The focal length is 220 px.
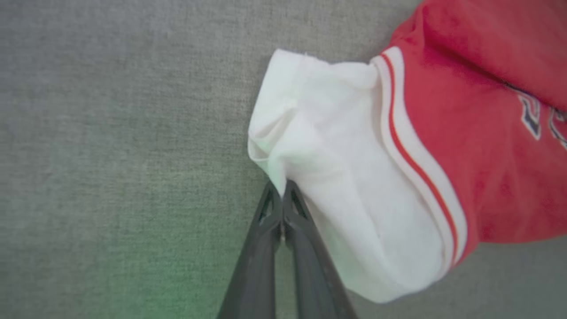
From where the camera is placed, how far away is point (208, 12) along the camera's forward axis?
0.341 feet

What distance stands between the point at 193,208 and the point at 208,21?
0.09 meters

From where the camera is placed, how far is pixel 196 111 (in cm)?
9.7

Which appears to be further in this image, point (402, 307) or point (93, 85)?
point (402, 307)

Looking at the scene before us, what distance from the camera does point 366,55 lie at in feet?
0.39

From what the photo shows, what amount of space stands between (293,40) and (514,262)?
197 mm

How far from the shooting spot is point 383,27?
0.403ft

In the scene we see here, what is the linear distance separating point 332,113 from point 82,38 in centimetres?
11.7

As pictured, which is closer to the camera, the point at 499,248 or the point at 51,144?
the point at 51,144

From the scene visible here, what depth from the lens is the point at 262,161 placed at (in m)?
0.10

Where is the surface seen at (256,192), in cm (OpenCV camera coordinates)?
(-1.1, 1.8, 10.1)

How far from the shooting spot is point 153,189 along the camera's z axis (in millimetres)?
92

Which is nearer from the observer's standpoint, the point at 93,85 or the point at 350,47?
the point at 93,85

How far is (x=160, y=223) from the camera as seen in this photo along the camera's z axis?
0.304ft

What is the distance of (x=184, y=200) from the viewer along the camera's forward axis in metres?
0.10

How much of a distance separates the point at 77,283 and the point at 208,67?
10.9 centimetres

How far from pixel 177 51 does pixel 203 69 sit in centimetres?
1.4

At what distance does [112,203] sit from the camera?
89 mm

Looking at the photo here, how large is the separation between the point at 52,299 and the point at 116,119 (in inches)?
3.18

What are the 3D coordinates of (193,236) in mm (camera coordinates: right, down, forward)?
(-39, 37, 95)

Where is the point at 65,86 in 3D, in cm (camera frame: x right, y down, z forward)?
(-9.2, -2.9, 8.9)
